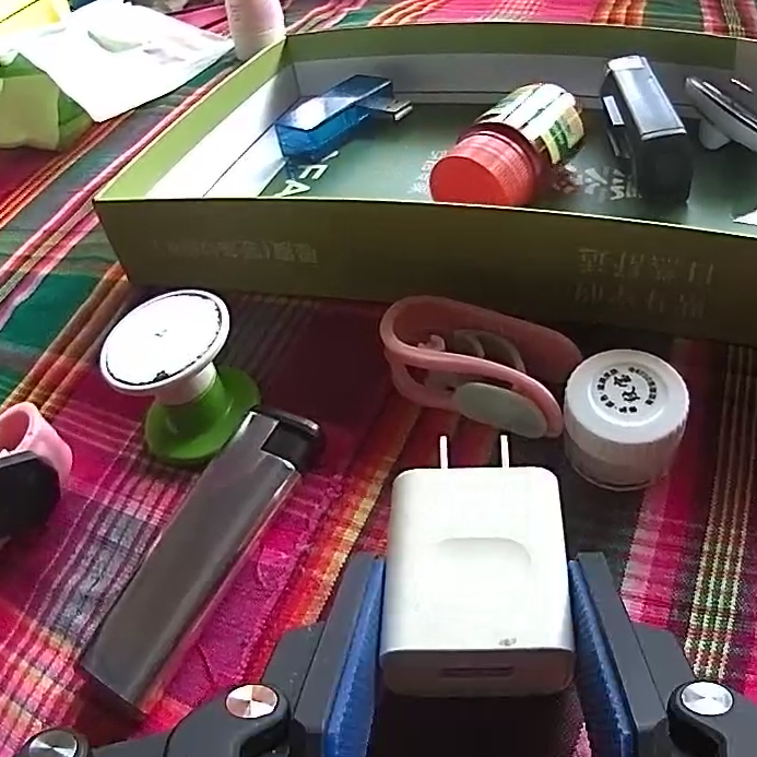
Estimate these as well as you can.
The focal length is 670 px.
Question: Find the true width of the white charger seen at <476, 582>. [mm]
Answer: 31 millimetres

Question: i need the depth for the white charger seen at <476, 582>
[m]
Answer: 0.111 metres

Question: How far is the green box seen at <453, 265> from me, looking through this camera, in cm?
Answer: 17.2 centimetres

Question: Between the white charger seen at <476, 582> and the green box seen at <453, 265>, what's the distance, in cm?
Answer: 9.0 centimetres

